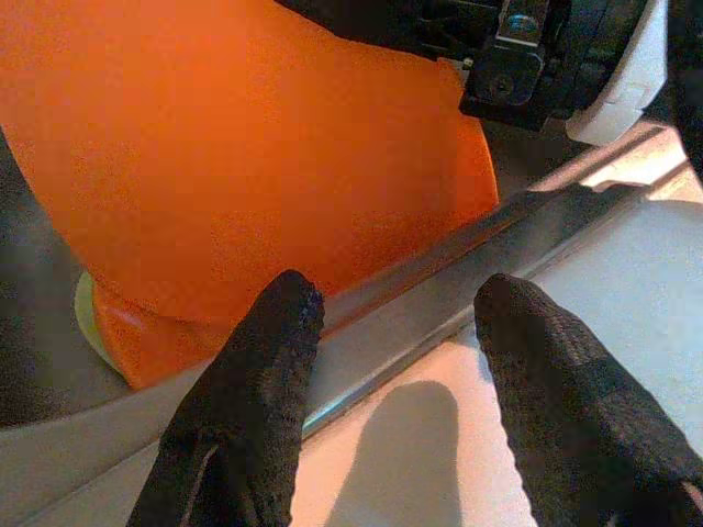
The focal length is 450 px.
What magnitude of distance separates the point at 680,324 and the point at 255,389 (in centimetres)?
12.7

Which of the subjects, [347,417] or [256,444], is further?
[347,417]

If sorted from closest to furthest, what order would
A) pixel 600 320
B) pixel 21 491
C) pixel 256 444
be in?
pixel 256 444 → pixel 21 491 → pixel 600 320

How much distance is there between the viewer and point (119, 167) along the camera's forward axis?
0.564 ft

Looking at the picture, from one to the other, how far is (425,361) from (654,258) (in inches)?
3.43

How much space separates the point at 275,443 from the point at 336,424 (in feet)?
0.16

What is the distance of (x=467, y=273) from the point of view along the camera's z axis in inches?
5.59

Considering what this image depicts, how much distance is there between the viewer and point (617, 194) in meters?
0.16

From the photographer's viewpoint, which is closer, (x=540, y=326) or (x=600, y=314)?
(x=540, y=326)

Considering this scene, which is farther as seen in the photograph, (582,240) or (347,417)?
(582,240)

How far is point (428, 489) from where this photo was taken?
10.4 cm

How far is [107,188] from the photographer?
6.99 inches

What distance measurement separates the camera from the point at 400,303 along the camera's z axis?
134 millimetres

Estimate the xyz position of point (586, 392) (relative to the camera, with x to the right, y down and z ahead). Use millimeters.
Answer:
(33, 18, 62)

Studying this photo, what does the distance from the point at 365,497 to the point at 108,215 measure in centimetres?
15.3

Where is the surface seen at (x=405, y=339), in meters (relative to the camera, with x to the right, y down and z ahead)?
(0.014, 0.021, 0.126)

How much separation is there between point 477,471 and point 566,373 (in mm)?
52

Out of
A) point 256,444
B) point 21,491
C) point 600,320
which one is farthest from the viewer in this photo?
point 600,320

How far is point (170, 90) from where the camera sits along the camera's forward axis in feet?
0.51

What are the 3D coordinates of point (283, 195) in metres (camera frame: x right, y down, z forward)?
(-0.028, -0.027, 0.172)

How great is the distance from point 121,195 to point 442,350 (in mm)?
140

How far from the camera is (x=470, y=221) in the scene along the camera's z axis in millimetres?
170

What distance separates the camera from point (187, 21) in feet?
0.46
